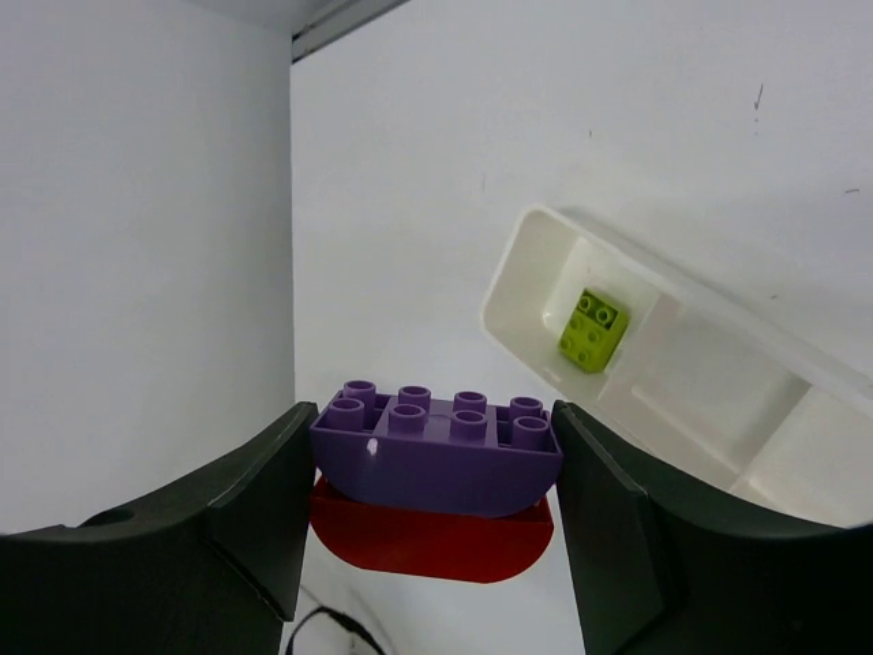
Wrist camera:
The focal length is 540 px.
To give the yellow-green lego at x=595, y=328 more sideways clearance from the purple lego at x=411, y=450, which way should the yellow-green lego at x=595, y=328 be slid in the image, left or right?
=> Right.
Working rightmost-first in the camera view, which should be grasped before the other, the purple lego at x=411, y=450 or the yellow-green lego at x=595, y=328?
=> The yellow-green lego.
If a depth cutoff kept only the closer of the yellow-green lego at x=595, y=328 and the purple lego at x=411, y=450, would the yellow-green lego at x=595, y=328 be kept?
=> No.
